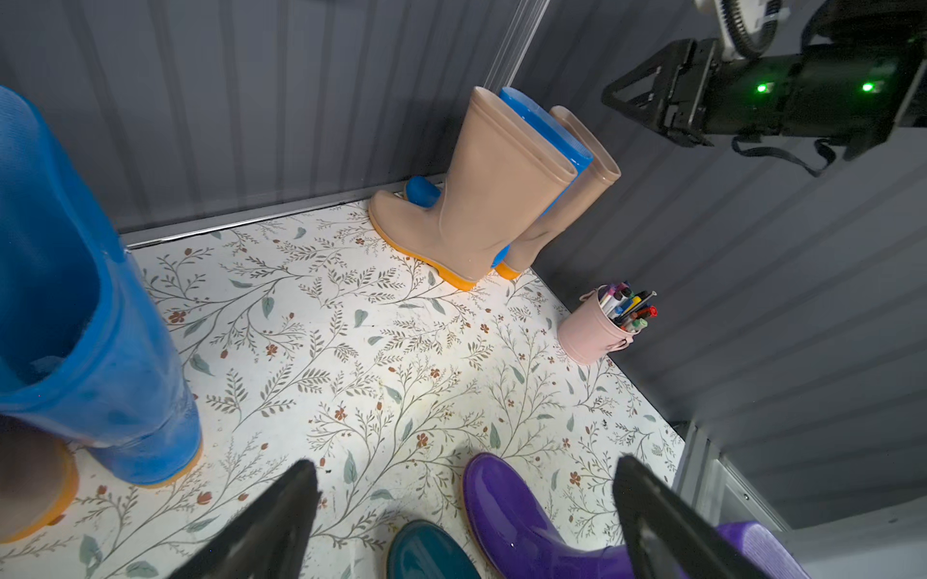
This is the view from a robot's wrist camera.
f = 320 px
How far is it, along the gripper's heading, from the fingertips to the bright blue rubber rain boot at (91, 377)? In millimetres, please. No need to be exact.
approximately 36 millimetres
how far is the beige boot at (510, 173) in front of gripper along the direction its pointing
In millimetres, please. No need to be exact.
approximately 388 millimetres
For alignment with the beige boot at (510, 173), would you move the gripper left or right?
right
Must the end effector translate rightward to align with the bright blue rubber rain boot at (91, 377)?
nope
